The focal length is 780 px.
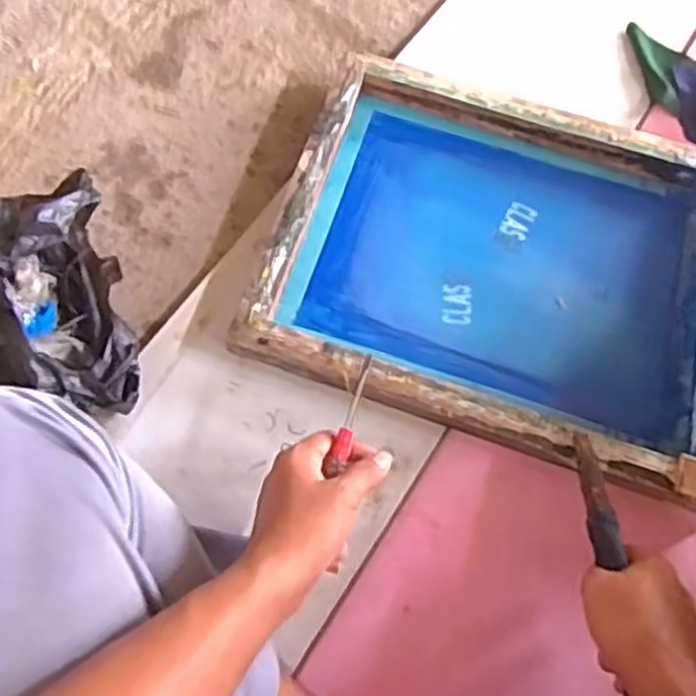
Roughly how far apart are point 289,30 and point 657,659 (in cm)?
70.6

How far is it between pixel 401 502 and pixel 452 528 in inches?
1.91

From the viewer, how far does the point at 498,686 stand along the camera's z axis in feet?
2.213

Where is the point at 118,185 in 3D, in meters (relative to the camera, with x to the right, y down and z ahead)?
(-0.244, -0.174, 0.803)

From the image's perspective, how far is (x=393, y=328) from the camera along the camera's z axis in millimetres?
764

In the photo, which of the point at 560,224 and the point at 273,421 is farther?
the point at 560,224

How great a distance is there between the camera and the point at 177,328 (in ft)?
2.457

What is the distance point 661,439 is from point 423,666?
0.283 metres

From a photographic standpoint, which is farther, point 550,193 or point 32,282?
point 550,193

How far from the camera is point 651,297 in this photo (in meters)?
0.782

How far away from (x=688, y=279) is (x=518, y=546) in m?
0.317

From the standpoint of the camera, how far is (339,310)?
76.6 centimetres

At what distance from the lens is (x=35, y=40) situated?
0.850m

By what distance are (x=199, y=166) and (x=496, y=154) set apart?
322mm

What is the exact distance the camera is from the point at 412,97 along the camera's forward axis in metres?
0.815

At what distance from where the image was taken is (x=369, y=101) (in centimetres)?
82.5

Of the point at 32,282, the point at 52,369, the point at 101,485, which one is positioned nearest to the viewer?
the point at 101,485

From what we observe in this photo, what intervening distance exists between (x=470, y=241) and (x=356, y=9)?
335mm

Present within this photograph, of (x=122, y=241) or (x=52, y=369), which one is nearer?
(x=52, y=369)

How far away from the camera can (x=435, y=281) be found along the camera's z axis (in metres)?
0.779

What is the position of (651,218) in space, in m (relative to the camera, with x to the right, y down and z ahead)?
(0.320, -0.140, 0.808)

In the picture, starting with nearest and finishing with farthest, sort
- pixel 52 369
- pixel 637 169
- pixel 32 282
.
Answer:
pixel 52 369
pixel 32 282
pixel 637 169

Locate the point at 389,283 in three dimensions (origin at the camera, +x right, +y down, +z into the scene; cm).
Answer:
(4.2, -6.8, 77.6)
